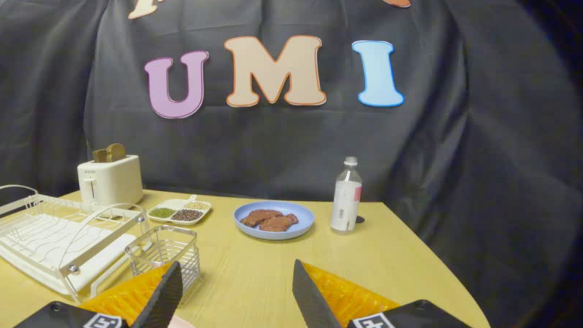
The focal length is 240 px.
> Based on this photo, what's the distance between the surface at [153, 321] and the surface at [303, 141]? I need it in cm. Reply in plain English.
The actual distance between the surface at [153, 321] and the surface at [303, 141] is close to 78.1 cm.
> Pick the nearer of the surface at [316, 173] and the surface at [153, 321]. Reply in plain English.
Out of the surface at [316, 173] and the surface at [153, 321], closest to the camera is the surface at [153, 321].
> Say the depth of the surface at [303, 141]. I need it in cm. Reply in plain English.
The camera's distance to the surface at [303, 141] comes out to 82.3 cm.
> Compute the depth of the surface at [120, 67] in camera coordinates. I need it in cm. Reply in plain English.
From the lens, the surface at [120, 67] is about 76.3 cm away.
